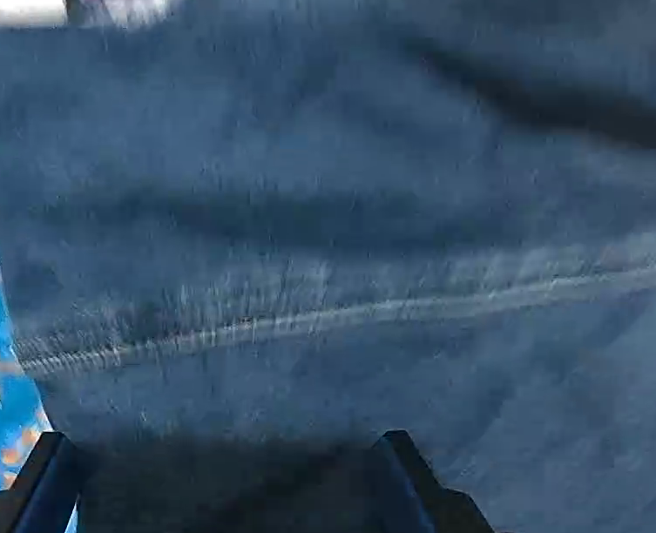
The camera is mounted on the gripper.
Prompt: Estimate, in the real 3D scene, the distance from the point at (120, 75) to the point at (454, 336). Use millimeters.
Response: 101 mm

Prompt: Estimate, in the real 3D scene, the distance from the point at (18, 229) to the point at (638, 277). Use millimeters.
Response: 158 mm

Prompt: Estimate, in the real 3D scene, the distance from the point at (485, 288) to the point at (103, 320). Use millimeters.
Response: 88 mm

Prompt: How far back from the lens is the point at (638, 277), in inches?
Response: 5 in

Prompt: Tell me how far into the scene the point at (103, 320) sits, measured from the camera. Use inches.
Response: 4 in

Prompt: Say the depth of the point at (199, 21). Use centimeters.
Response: 12 cm

